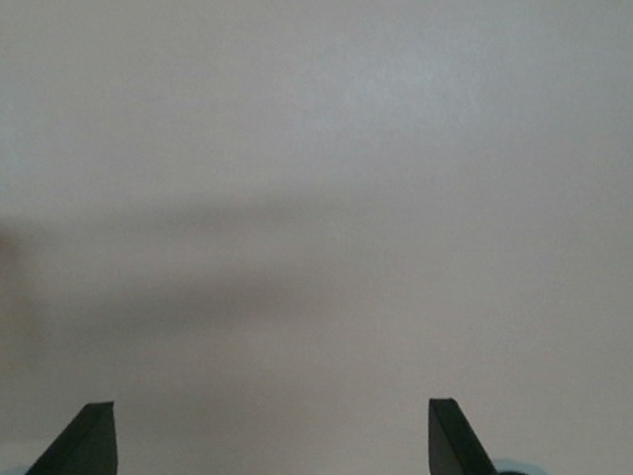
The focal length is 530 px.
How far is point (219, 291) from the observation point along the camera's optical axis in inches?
23.11

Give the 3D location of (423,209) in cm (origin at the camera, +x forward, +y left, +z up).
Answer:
(56.9, -11.3, 3.0)

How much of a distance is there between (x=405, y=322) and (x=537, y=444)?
21.1 cm

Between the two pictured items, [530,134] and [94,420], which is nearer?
[94,420]

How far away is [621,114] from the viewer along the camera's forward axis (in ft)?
1.800

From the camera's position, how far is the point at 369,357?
0.600m

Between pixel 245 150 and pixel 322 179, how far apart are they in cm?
8.7

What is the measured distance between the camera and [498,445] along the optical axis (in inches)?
24.33

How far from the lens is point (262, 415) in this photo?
614 millimetres

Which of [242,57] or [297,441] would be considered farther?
[297,441]

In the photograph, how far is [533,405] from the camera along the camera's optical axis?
609 mm

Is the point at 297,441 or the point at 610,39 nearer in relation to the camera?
the point at 610,39

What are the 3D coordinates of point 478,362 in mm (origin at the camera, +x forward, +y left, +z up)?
(600, -180, -139)

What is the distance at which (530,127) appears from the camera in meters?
0.552

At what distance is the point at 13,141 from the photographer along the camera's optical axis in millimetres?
557

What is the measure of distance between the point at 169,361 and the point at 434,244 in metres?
0.321

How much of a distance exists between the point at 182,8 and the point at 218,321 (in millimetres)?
334

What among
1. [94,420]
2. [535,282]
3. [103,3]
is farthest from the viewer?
[535,282]

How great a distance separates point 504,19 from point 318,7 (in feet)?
0.620

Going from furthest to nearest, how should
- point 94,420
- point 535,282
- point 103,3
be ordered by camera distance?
point 535,282 > point 103,3 > point 94,420

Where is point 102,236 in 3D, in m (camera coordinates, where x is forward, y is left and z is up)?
(0.576, 0.234, 0.002)

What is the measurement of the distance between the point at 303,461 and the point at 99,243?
340 millimetres

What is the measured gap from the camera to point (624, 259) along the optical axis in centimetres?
57.7
